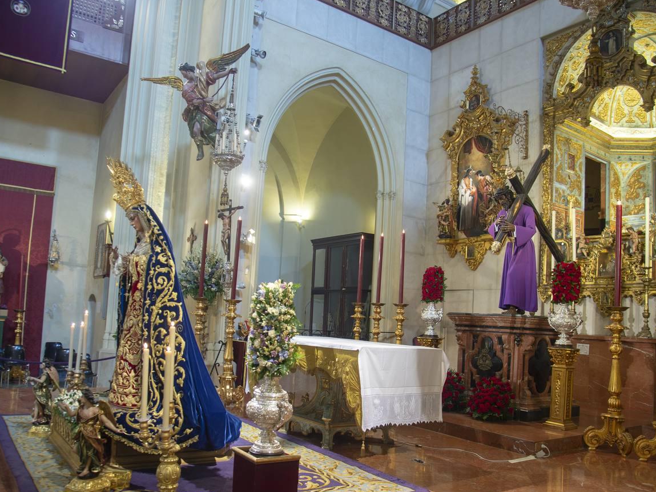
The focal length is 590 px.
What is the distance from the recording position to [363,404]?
4834mm

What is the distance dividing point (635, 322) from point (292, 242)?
29.0 ft

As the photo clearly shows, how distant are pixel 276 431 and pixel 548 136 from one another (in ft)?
21.9

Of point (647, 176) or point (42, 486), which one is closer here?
point (42, 486)

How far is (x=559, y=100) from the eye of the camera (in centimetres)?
959

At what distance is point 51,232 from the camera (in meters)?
13.6

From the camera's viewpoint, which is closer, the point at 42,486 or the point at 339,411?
the point at 42,486

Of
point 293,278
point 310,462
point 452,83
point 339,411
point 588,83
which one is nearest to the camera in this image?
point 310,462

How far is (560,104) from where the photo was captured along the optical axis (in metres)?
9.56

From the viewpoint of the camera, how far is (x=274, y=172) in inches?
617

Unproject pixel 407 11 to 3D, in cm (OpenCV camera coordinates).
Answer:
(159, -472, 1193)

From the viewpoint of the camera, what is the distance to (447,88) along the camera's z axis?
11.7m

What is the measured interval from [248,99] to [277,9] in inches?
68.6

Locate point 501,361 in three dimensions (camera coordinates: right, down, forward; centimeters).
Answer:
(205, 136, 704)

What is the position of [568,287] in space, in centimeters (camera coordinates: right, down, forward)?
(263, 46, 651)

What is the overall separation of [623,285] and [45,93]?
497 inches

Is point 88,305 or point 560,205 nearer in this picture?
point 560,205

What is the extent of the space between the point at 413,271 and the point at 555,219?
2.79 metres

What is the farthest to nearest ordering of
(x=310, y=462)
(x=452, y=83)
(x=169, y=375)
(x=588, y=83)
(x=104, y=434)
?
(x=452, y=83)
(x=588, y=83)
(x=310, y=462)
(x=104, y=434)
(x=169, y=375)

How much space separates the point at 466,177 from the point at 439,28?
3.42 meters

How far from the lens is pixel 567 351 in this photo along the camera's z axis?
20.7 ft

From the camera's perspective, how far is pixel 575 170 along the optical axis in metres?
10.1

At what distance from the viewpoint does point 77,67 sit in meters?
12.4
